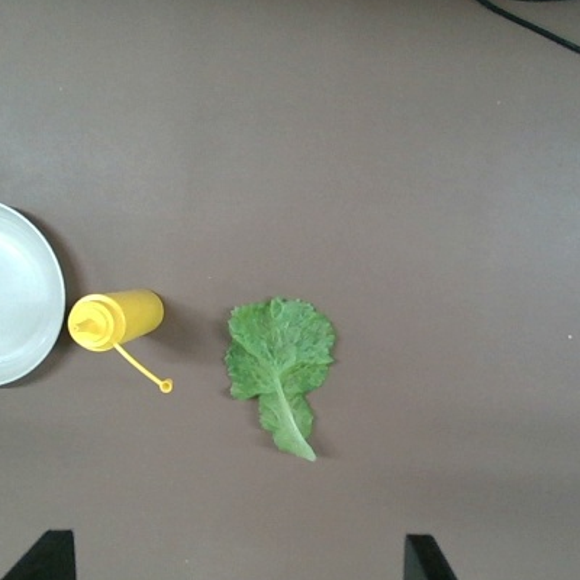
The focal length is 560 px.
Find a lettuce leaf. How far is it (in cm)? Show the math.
Position in the image: (280, 358)
Edges: (265, 428), (288, 298)
Apparent size = √((288 − 265)² + (428 − 298)²) = 132 px
Real size ≈ 14.0 cm
Distance from the camera = focal length × real size / apparent size = 560 × 14.0 / 132 = 59.4 cm
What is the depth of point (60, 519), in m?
0.645
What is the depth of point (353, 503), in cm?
62.8
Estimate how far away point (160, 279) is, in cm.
59.8
